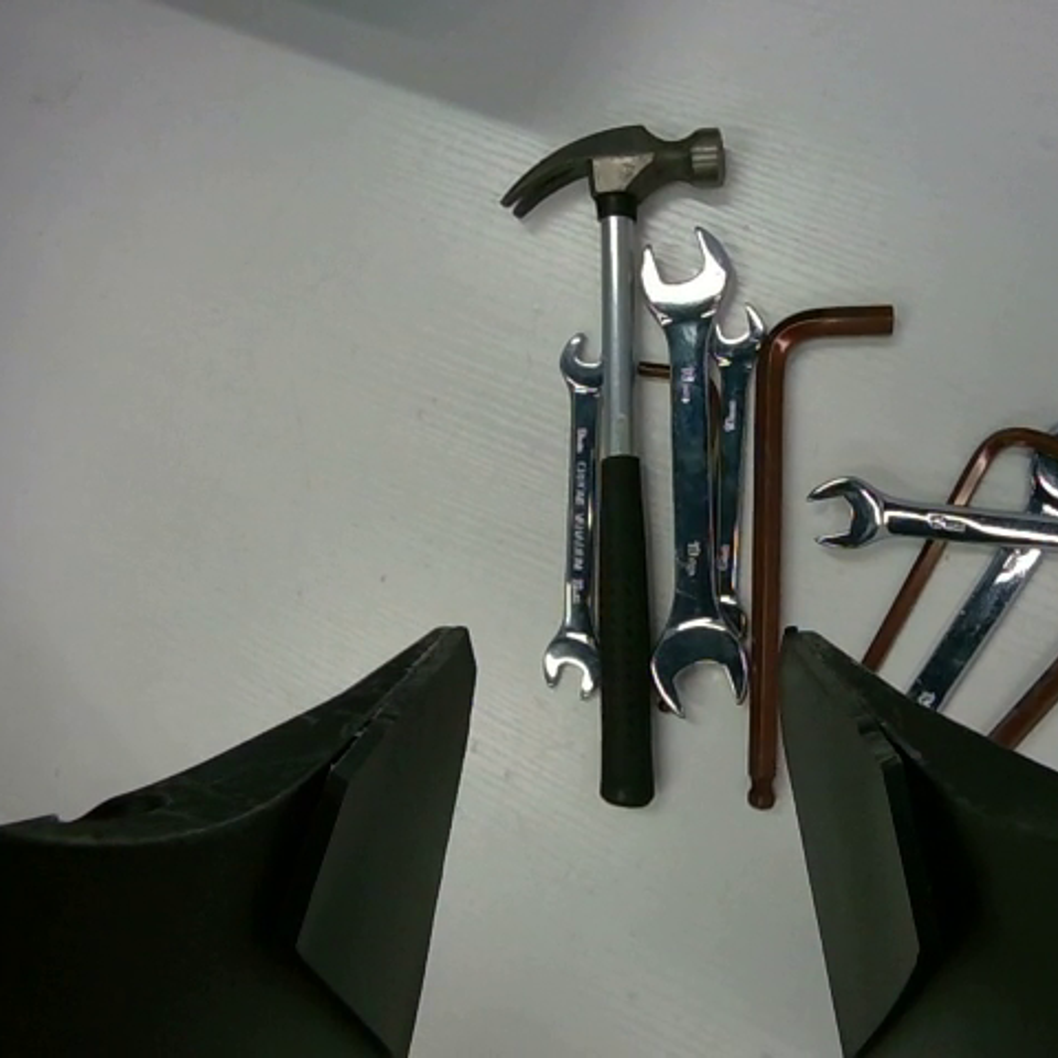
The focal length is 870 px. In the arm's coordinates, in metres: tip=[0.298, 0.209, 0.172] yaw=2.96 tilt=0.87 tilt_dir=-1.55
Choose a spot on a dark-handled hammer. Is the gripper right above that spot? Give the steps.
Dark-handled hammer: at (620, 441)
Spot straight below the gripper: (738, 579)
Gap right in the picture ≈ -0.042 m
Gap up in the picture ≈ 0.049 m
Picture right, in the arm's axes = (cos(yaw), sin(yaw)) = (cos(2.96), sin(2.96)) = (-0.984, 0.181)
Picture up, in the arm's axes = (-sin(yaw), cos(yaw)) = (-0.181, -0.984)
Move = gap right * picture right + gap up * picture up = -0.042 * (-0.984, 0.181) + 0.049 * (-0.181, -0.984) = (0.032, -0.056) m
Target = tip + move = (0.298, 0.209) + (0.032, -0.056) = (0.330, 0.153) m
Distance to move = sqrt(0.032^2 + (-0.056)^2) = 0.064 m
Lined up (within 0.02 m)? 0.064 >= 0.02, so no
